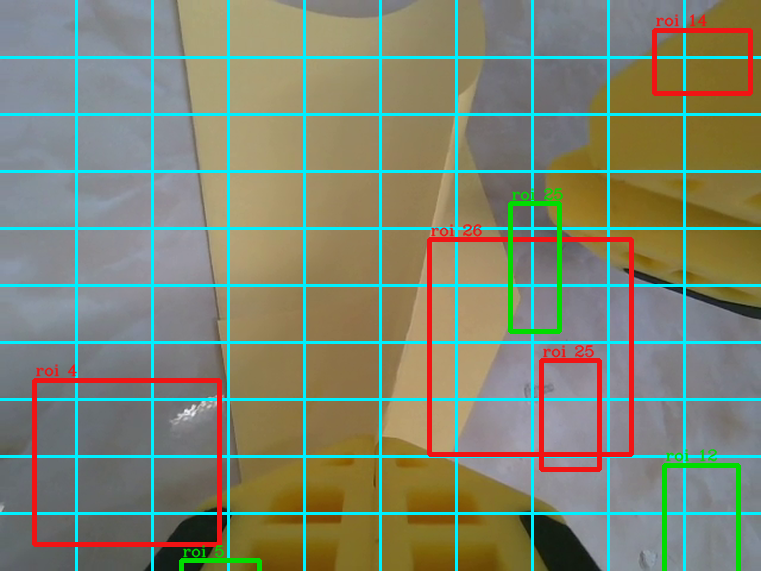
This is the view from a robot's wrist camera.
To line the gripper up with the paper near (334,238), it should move one centimetre left and three centimetres up.
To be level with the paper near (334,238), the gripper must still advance six centimetres.
